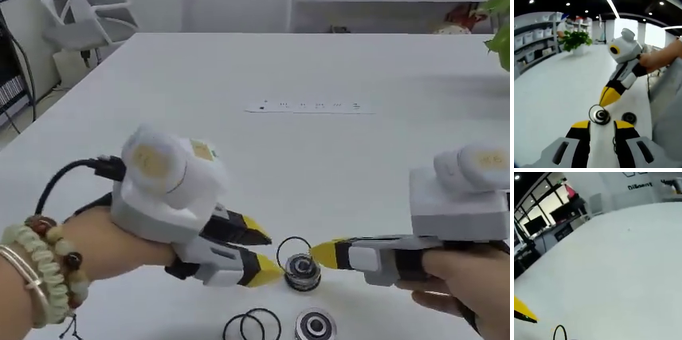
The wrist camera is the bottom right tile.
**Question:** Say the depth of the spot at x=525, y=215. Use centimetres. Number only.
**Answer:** 368.5

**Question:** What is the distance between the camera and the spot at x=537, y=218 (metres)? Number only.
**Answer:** 2.409

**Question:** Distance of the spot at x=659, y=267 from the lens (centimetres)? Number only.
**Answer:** 22.4

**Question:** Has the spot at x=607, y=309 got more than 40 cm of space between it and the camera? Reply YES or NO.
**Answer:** NO

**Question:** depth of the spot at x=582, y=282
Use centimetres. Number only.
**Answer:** 27.3

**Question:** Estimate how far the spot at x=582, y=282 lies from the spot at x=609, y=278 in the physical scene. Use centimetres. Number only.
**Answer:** 6.4

